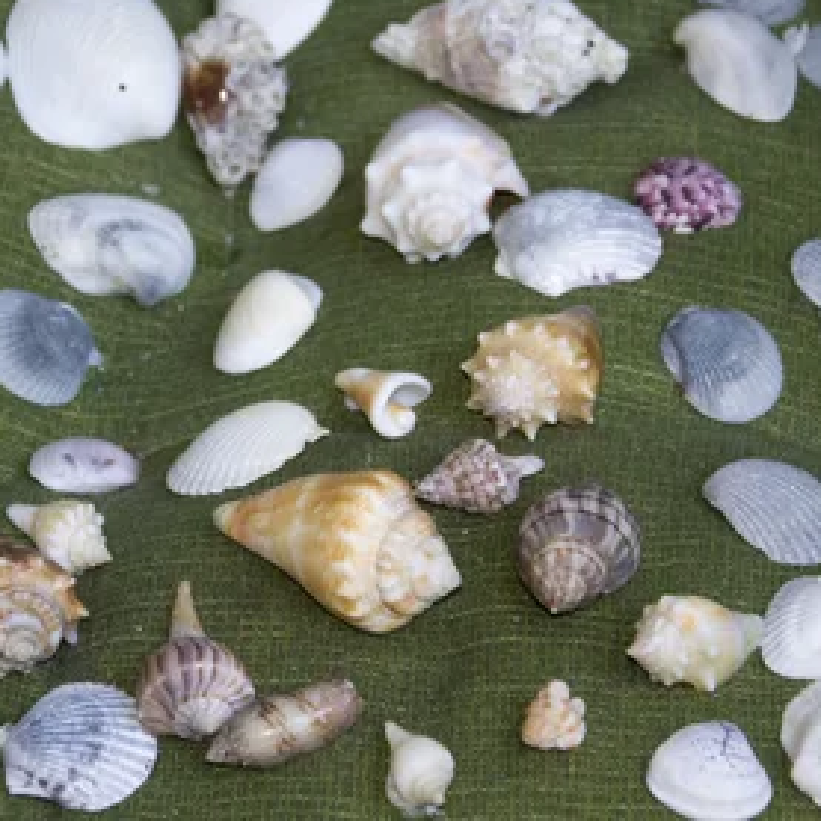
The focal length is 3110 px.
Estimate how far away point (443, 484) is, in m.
0.743
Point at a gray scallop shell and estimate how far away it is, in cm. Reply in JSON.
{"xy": [576, 241], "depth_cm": 79.2}
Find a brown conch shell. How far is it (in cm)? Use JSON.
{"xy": [348, 543], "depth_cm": 71.8}
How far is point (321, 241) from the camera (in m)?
0.830
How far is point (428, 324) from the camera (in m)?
0.793
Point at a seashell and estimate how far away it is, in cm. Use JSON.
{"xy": [508, 48], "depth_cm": 82.5}
